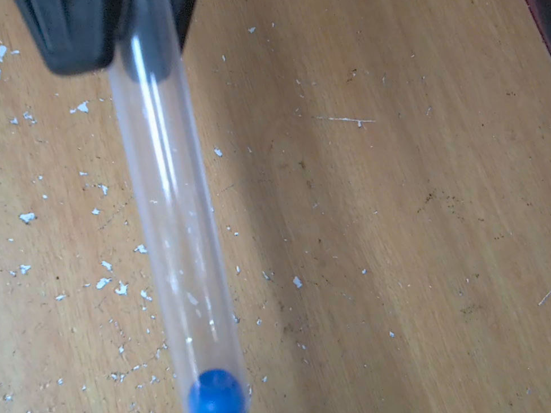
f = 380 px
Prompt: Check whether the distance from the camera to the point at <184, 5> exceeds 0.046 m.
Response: yep

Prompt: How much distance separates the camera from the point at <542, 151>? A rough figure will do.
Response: It's roughly 43 cm from the lens.

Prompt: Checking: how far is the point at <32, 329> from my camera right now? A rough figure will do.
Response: 19 cm from the camera.

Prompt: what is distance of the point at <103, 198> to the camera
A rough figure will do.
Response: Approximately 23 cm.

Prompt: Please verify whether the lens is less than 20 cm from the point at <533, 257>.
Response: nope

